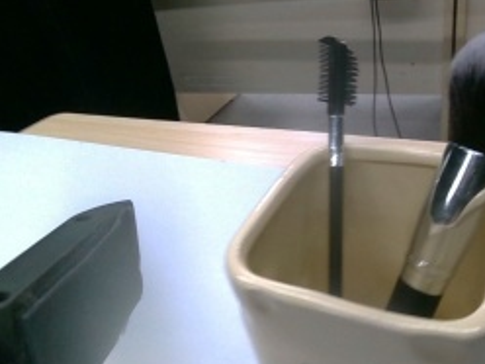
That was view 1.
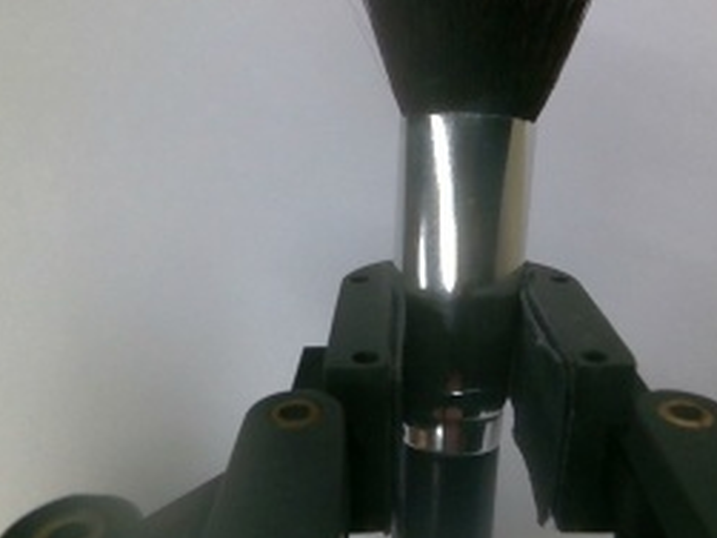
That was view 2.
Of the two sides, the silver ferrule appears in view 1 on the right.
